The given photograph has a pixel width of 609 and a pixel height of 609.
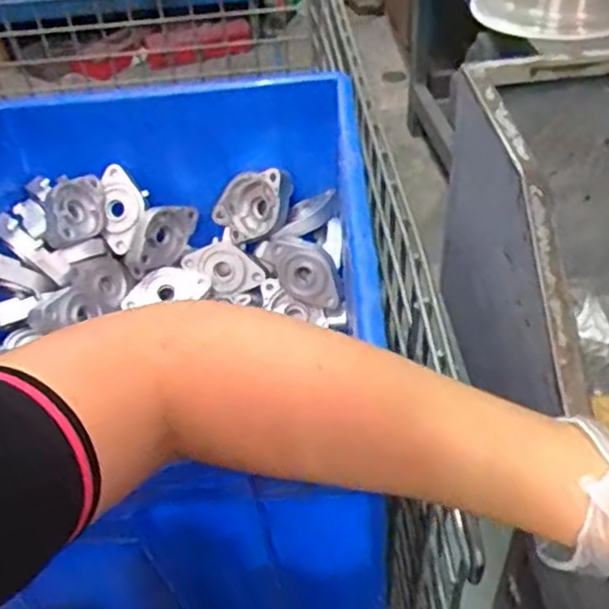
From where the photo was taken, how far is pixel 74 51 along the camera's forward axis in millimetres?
1176

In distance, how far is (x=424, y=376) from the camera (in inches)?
13.09

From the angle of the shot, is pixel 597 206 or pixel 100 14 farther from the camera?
pixel 100 14

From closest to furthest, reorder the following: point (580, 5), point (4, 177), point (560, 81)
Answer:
point (560, 81)
point (4, 177)
point (580, 5)

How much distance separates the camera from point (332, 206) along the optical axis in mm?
819

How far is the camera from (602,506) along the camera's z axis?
11.46 inches

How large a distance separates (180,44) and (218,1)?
10.2 centimetres

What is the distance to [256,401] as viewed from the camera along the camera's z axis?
1.012 feet

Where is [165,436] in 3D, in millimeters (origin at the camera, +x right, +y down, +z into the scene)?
(-61, 58, 312)

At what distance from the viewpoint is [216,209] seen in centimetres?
83.2

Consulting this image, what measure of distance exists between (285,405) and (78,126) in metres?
0.59

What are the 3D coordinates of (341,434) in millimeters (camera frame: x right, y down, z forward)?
(16, 58, 313)

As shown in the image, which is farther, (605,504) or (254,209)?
(254,209)

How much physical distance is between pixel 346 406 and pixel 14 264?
0.50 meters

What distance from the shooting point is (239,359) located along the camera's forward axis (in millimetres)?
313

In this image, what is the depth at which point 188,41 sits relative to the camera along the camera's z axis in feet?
3.92

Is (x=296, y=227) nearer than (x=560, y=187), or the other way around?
(x=560, y=187)

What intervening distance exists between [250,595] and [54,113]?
0.55m

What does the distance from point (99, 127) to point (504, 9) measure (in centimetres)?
93.3

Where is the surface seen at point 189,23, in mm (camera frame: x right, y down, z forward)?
(-189, -464, 1165)

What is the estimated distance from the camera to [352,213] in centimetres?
75.6

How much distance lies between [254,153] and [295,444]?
0.57 metres

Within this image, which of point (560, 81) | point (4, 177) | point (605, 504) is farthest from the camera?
point (4, 177)
